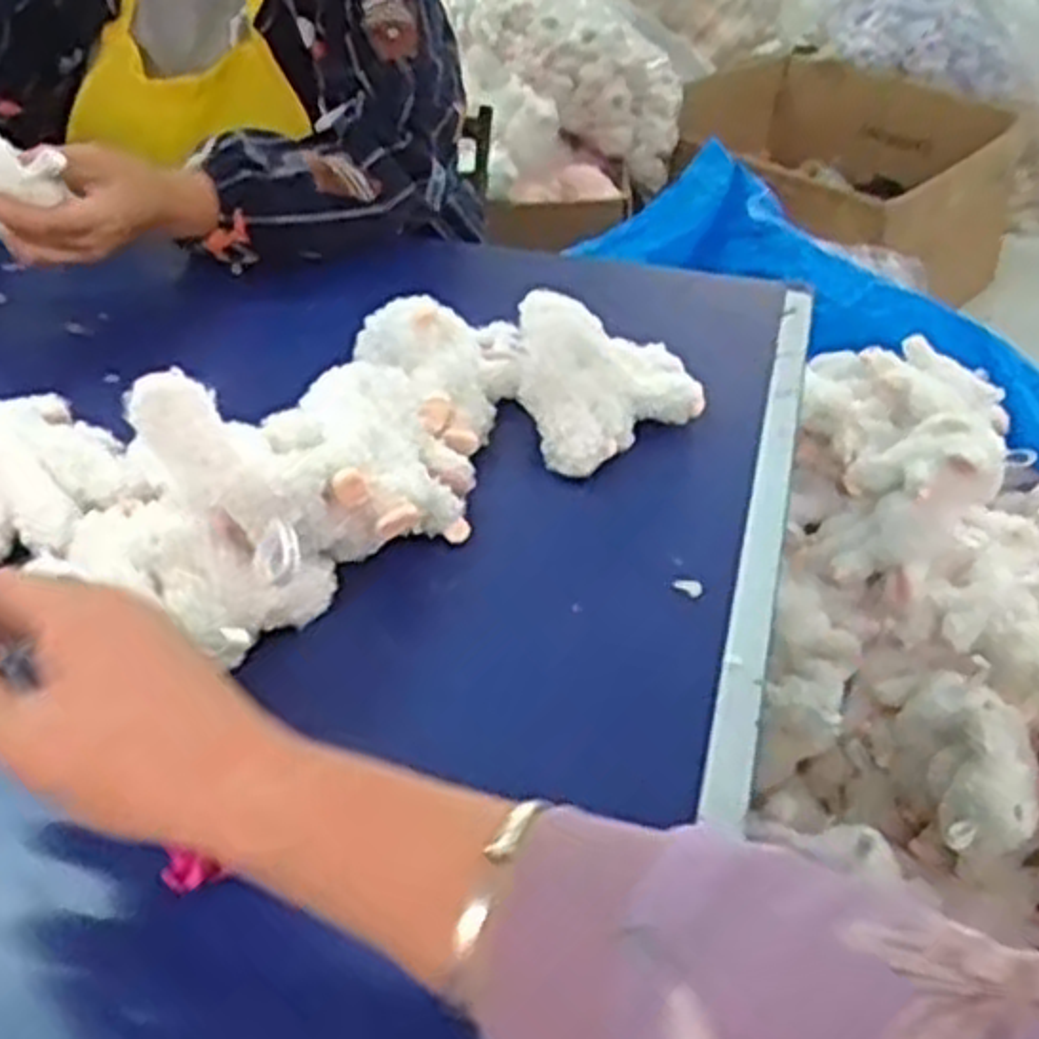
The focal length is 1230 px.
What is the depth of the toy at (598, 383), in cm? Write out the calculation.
Edge pixels: (515, 393), (705, 393)
Physical span: about 10.8 cm
Apparent span = 705 - 515 = 190 px
Depth = focal length * physical span / apparent span = 1230 * 10.8 / 190 = 69.9 cm
